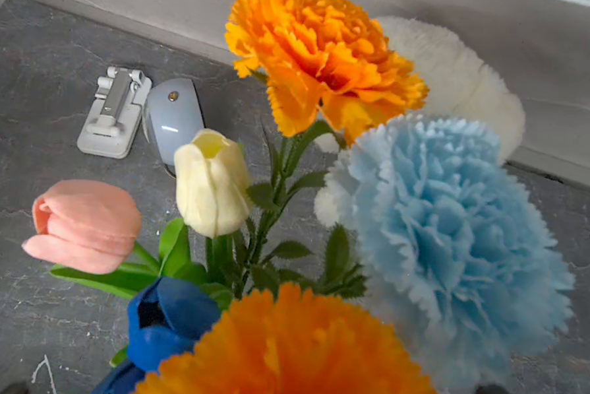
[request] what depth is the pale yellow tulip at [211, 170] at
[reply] about 16.7 centimetres
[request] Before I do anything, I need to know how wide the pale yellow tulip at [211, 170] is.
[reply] about 2.9 centimetres
